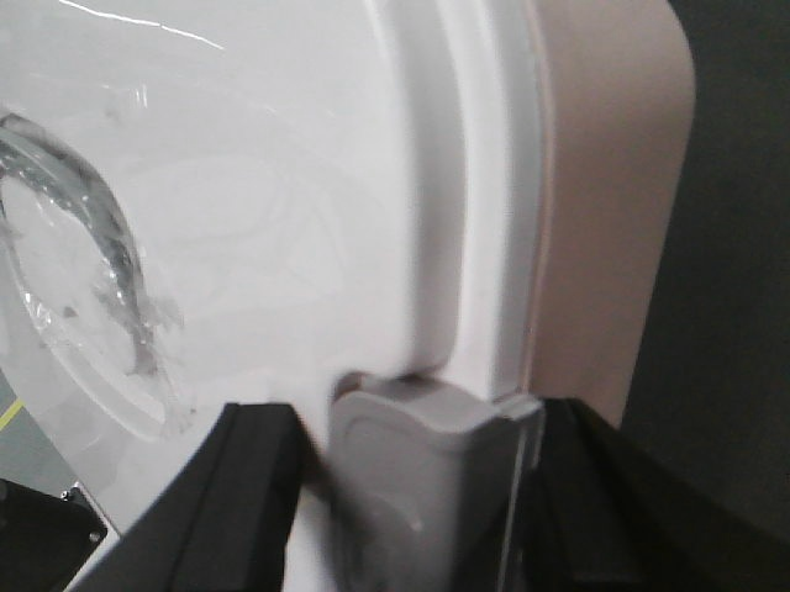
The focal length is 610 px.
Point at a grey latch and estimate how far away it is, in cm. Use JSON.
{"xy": [432, 461], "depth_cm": 8.3}
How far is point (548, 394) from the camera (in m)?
0.098
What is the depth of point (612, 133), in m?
0.083
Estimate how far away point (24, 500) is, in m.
0.448
